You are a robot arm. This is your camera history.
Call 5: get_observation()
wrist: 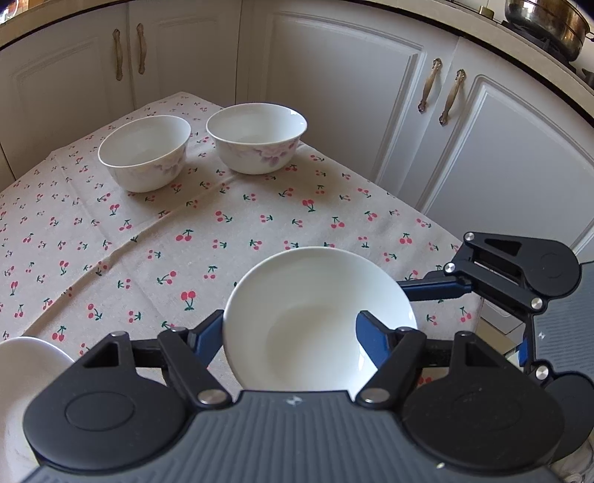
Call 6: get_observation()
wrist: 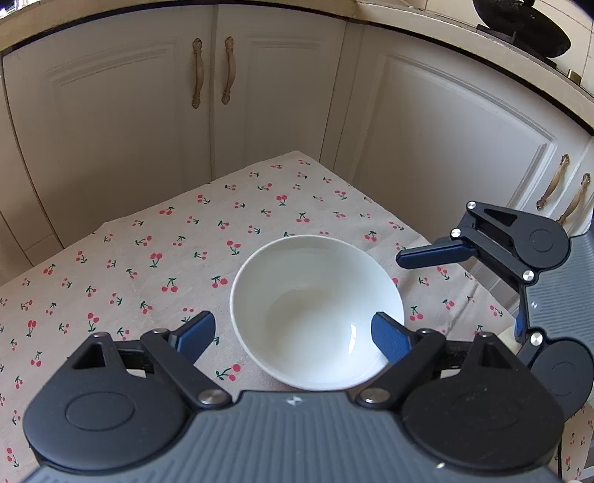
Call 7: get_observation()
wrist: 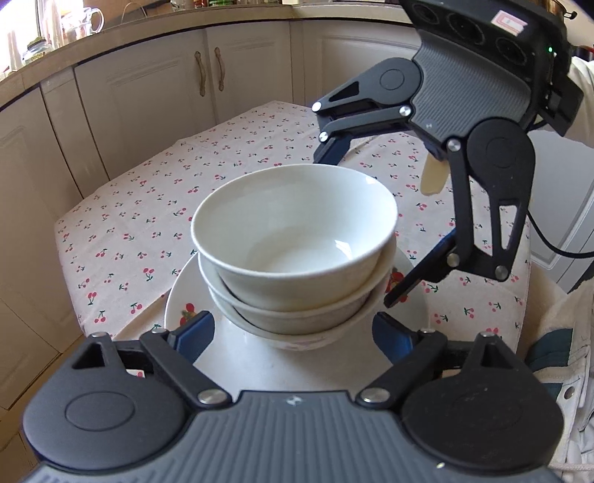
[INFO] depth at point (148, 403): 5.3 cm
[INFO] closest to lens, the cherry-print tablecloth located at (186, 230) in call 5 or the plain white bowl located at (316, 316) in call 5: the plain white bowl
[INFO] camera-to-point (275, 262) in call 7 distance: 15.9 cm
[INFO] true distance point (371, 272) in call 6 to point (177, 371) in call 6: 14.9 cm
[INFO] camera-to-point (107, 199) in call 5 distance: 25.9 cm
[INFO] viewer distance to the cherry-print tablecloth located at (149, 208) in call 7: 33.5 cm
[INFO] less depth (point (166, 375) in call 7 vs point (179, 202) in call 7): point (166, 375) in call 7
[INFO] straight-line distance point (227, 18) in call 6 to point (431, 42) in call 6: 42.6 cm
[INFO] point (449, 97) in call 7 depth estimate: 12.5 cm
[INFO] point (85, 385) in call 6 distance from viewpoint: 5.0 cm
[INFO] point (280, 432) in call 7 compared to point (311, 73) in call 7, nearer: point (280, 432) in call 7
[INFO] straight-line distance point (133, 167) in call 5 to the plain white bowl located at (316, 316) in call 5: 20.7 cm
